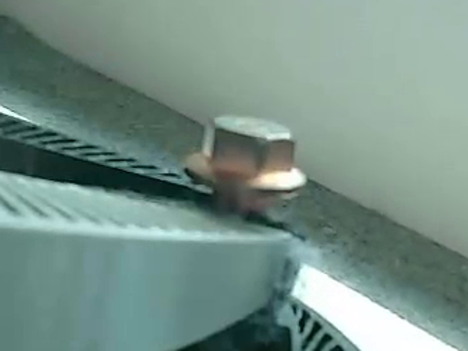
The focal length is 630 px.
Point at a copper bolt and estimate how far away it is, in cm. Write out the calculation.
Pixel: (245, 160)
Endpoints: (210, 126), (288, 196)
Apparent size = √((288 − 210)² + (196 − 126)²) = 105 px
True size ≈ 1.8 cm
Distance from the camera = focal length × true size / apparent size = 630 × 1.8 / 105 = 10.8 cm
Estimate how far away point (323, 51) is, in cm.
51.2
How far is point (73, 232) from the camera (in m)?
0.06
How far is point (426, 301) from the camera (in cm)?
41.5
